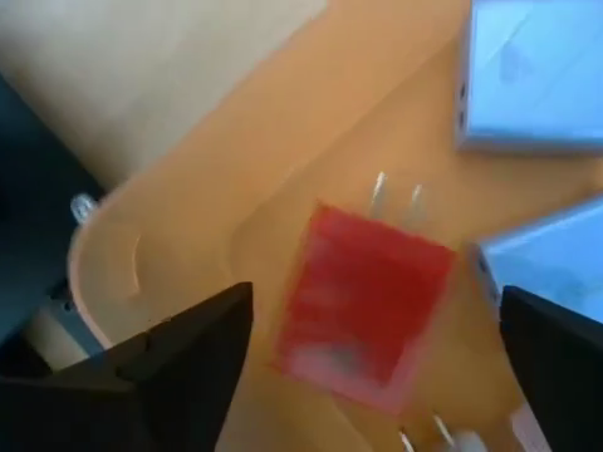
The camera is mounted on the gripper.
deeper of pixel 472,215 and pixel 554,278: pixel 472,215
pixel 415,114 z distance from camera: 15.2 cm
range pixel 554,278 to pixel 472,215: 3.9 cm
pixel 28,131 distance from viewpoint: 16.3 cm
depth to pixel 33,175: 16.1 cm
